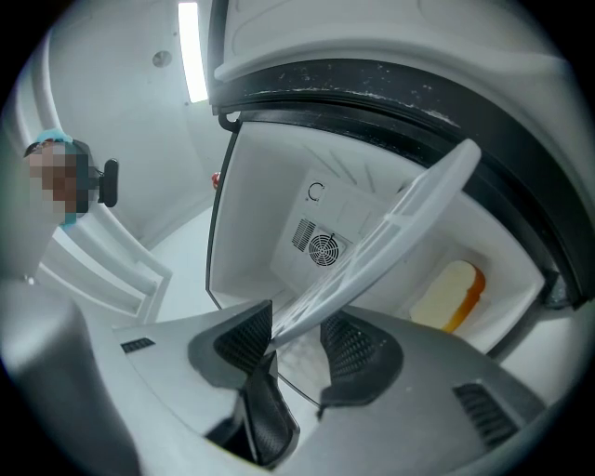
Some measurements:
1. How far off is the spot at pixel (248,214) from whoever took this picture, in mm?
The camera is 280 mm from the spot at pixel (248,214).
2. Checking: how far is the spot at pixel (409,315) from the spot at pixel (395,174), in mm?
The distance is about 273 mm.
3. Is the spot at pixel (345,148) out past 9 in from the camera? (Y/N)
N
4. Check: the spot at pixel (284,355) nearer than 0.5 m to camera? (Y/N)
Y
